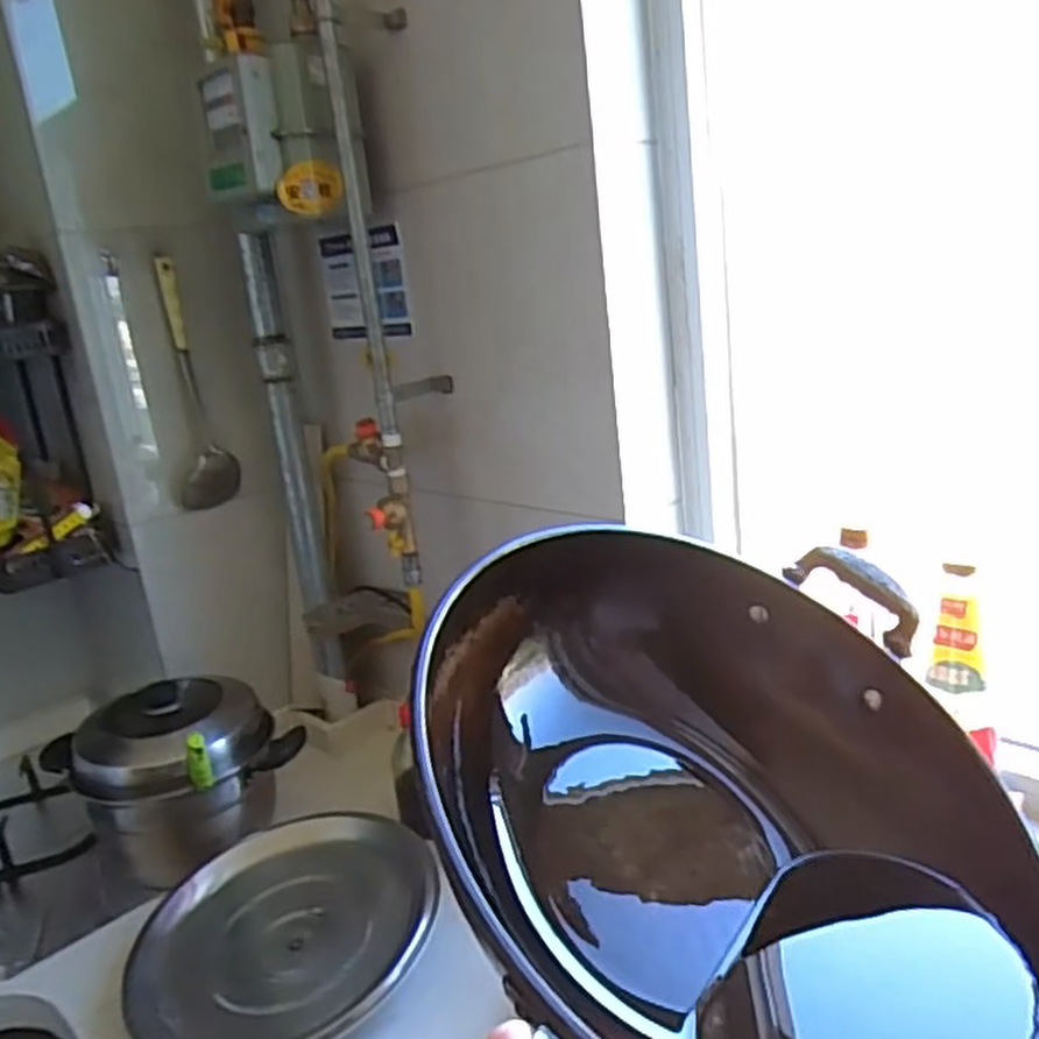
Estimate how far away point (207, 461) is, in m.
1.24
